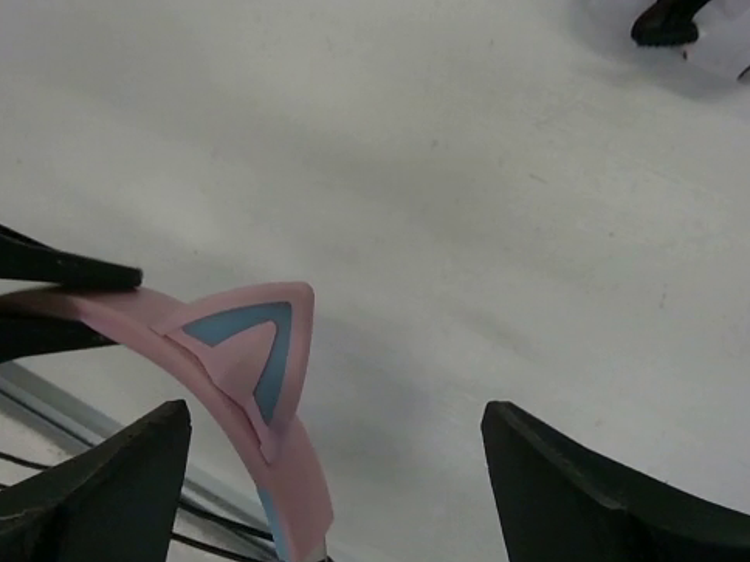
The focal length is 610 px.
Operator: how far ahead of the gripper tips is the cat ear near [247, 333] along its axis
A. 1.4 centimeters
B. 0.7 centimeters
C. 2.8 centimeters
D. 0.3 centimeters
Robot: C
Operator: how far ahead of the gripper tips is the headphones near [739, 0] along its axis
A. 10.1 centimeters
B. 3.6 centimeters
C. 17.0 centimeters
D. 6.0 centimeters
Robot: C
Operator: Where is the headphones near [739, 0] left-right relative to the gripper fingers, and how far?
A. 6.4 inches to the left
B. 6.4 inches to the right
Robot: B
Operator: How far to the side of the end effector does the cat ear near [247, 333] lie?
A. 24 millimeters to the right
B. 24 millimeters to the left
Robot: B
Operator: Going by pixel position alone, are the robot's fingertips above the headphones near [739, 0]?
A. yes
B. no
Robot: B
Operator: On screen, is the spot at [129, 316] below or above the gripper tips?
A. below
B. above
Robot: B
